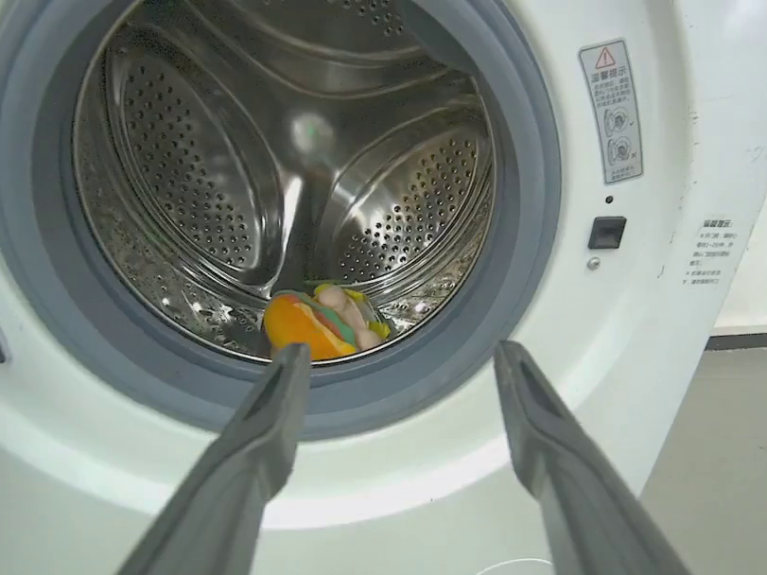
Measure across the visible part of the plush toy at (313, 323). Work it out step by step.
True size ~ 13.5 cm
Endpoints: (266, 332), (375, 312)
Apparent size = sqrt((375 - 266)**2 + (332 - 312)**2) = 111 px
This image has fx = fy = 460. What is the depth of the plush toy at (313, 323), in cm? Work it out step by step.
Distance = focal length * true size / apparent size = 460 * 13.5 / 111 = 55.9 cm
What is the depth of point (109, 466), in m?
0.353
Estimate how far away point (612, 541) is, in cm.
6.1
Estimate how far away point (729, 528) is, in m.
0.666
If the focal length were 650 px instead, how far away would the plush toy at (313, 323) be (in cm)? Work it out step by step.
Distance = focal length * true size / apparent size = 650 * 13.5 / 111 = 79.1 cm
